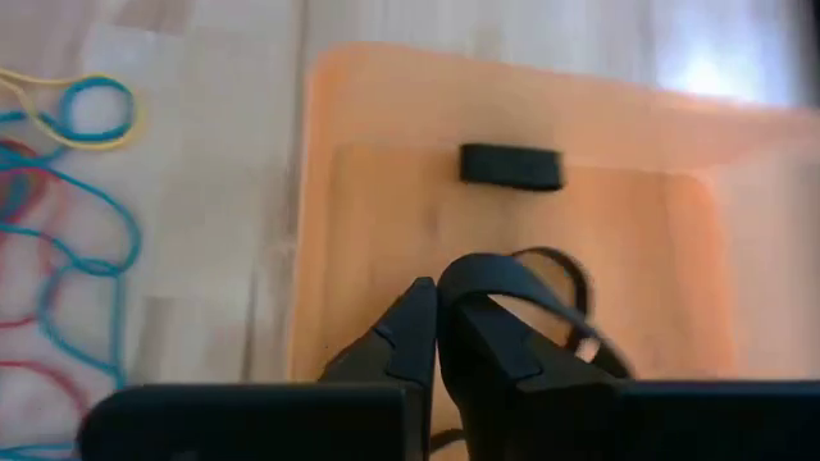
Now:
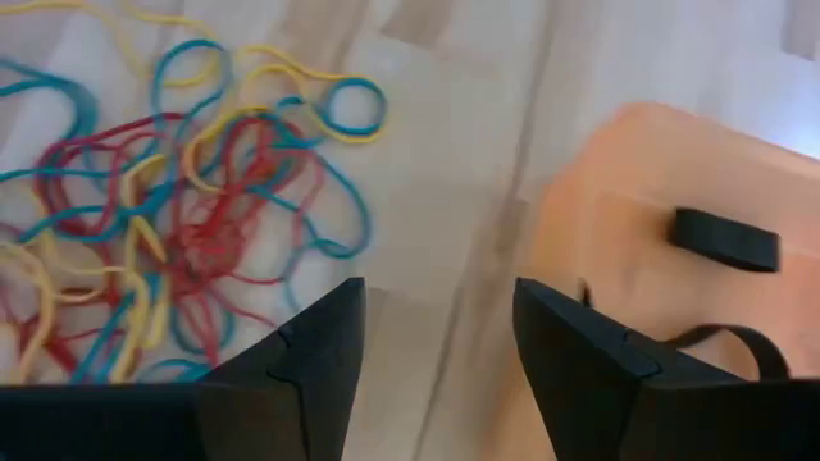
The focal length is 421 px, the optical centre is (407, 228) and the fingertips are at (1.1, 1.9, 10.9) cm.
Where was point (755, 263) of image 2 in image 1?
[538, 183]
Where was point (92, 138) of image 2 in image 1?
out of view
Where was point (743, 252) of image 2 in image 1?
[523, 176]
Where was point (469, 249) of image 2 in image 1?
[258, 231]
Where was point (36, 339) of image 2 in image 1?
out of view
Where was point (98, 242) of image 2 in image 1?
out of view
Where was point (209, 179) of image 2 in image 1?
out of view
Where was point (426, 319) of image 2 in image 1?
[221, 316]
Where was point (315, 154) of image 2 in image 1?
[54, 170]
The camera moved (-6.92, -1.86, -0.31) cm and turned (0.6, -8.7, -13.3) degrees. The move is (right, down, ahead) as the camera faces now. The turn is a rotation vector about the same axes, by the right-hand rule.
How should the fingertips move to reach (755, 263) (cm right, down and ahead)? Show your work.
In image 1: (538, 183)
Lens distortion: small
Without the rotation = (538, 183) rotated by (-0.6, 8.7, 13.3) degrees = (618, 226)
Shift in x = 618 - 755 = -137 px
Pixels from centre = 618 - 407 = 211 px
Depth = (focal length · move right - pixels from centre · move ahead) / shift = (421 · (-6.92) - 211 · (-0.31)) / (-137) = (-2913.32 - (-65.41)) / (-137) = -2847.91 / (-137) = 20.8 cm
Right of the camera ≈ 17.5 cm
Down from the camera ≈ 1.7 cm
From the fingertips = (right, down, depth) - fingertips = (17.5, 1.7, 20.8) - (1.1, 1.9, 10.9) = (16.4, -0.2, 9.9) cm
Between the fingers? no
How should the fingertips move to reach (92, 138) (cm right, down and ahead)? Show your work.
In image 1: out of view, so can't triangulate
Depth by eye ≈ 19.0 cm
Right of the camera ≈ -14.4 cm
Down from the camera ≈ -4.1 cm
From the fingertips = (right, down, depth) - fingertips = (-14.4, -4.1, 19.0) - (1.1, 1.9, 10.9) = (-15.5, -6.0, 8.1) cm
Between the fingers? no
